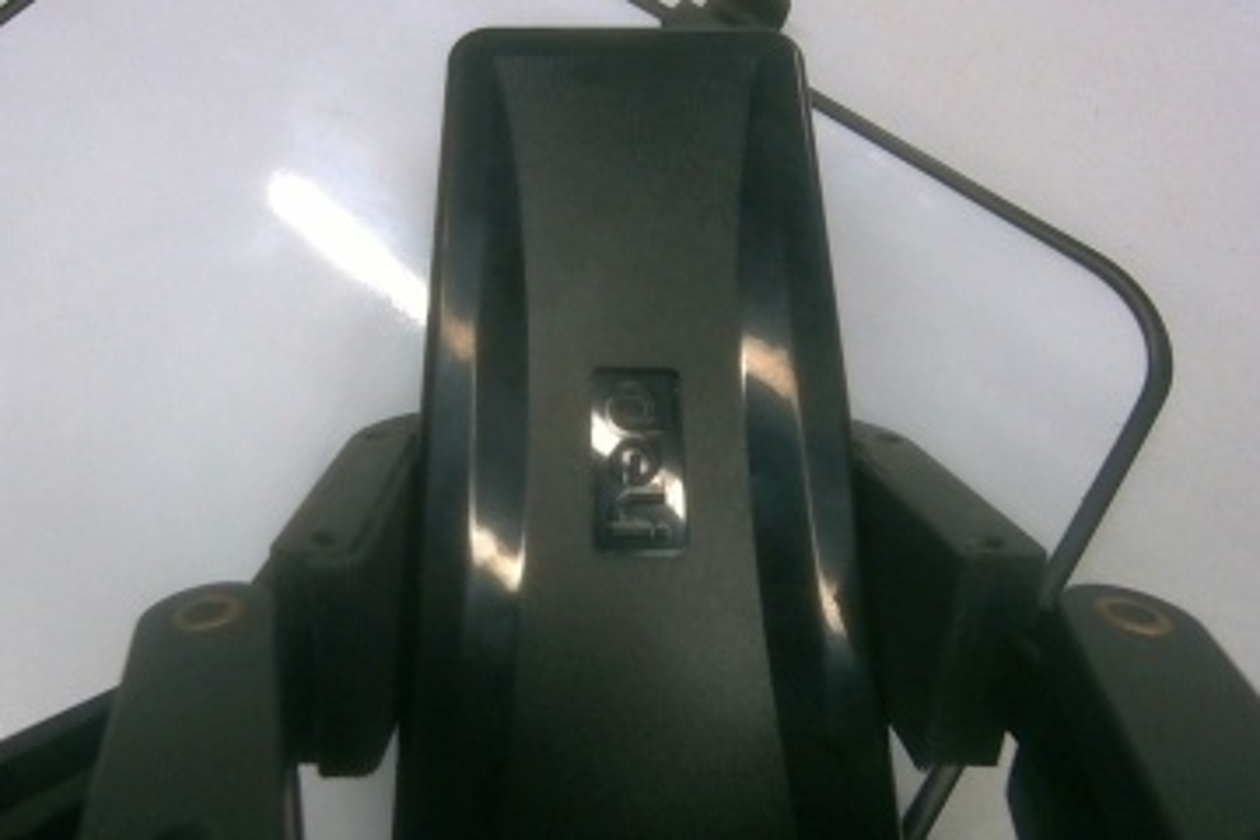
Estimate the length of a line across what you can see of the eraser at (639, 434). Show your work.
Actual size ≈ 4.3 cm
Edge pixels: (425, 434), (845, 434)
Size in the image = 845 − 425 = 420 px
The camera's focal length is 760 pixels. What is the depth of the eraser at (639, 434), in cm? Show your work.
Distance = focal length × actual size / size in the image = 760 × 4.3 / 420 = 7.8 cm
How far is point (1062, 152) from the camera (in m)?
0.144
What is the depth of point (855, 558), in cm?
7.4
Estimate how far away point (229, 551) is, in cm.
11.2
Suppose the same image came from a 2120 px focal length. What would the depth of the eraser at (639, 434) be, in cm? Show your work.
Distance = focal length × actual size / size in the image = 2120 × 4.3 / 420 = 21.7 cm
